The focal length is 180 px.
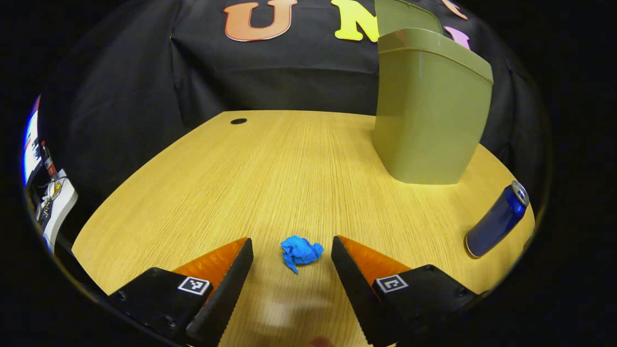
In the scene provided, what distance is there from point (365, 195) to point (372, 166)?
85mm

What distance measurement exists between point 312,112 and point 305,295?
548 mm

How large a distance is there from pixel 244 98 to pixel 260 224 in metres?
0.603

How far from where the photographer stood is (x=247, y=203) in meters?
0.212

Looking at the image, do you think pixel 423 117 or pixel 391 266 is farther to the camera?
pixel 423 117

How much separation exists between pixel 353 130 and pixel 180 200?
0.408 m

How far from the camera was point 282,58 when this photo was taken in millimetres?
503

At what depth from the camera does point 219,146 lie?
0.339 m

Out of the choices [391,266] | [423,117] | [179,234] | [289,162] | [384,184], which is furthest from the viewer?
[289,162]

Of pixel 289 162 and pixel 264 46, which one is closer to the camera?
pixel 289 162

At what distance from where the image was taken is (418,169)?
237 millimetres

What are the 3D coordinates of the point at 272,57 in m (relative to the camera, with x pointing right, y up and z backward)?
(-0.119, 0.474, -0.499)

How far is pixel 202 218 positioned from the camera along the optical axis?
0.183m

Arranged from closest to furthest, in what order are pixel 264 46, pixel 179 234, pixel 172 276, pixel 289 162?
pixel 172 276, pixel 179 234, pixel 289 162, pixel 264 46

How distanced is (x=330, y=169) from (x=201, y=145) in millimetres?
291

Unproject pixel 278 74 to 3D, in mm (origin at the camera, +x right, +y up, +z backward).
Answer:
(-102, 408, -540)

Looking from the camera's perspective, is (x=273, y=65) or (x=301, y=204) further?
(x=273, y=65)

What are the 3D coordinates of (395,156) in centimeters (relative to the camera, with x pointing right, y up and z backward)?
(13.6, 3.0, -25.1)

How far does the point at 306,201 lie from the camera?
0.219 metres

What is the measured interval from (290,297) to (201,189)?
0.665ft

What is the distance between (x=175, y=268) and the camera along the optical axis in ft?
0.390

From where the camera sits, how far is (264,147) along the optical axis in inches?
13.22

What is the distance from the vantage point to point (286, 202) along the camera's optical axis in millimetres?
217
